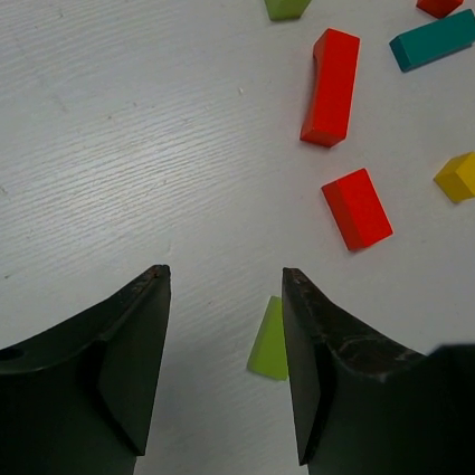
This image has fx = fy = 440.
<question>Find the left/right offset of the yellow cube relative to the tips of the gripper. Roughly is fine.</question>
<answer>Looks like 169 millimeters right.</answer>
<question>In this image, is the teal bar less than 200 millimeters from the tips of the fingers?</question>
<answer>No</answer>
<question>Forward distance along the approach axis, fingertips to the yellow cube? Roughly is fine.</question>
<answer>150 millimeters or so.</answer>
